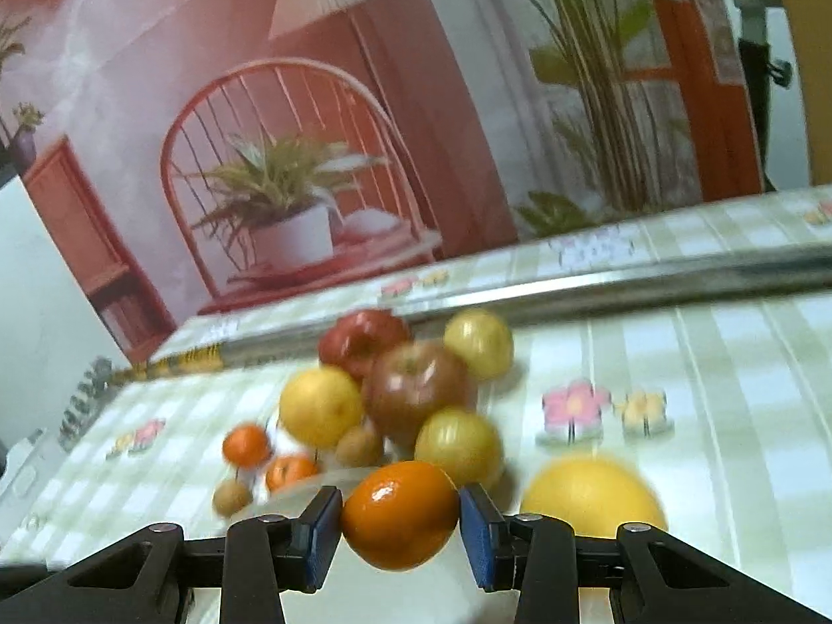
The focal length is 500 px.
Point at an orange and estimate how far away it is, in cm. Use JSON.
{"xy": [403, 513], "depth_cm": 11.6}
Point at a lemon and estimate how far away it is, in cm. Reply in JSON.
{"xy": [595, 495], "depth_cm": 17.3}
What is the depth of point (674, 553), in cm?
7.5
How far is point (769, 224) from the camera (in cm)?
34.6
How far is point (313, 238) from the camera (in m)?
0.765
